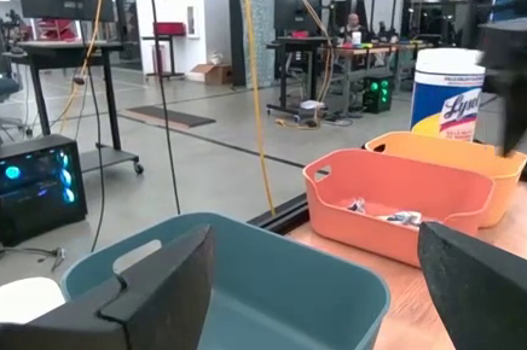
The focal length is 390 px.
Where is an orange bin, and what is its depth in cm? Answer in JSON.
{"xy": [399, 184], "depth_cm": 53.4}
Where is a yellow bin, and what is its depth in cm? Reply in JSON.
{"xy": [458, 153], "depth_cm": 58.8}
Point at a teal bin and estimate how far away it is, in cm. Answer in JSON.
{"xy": [300, 303], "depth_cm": 31.3}
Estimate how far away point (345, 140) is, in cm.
322.8
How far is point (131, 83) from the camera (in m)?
4.871
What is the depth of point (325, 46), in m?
3.894
